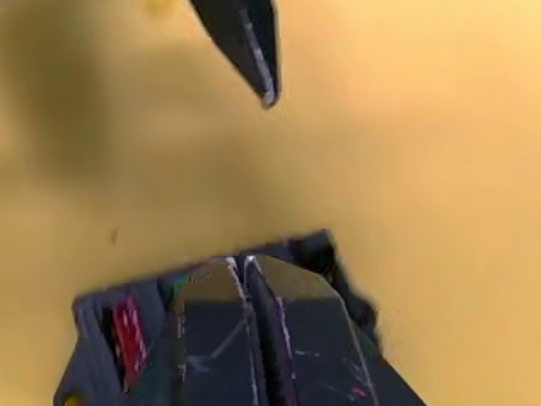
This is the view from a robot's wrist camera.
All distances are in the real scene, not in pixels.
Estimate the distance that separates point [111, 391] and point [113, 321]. 18 millimeters
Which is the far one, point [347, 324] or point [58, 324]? Point [58, 324]
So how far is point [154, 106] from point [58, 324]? 78 millimeters
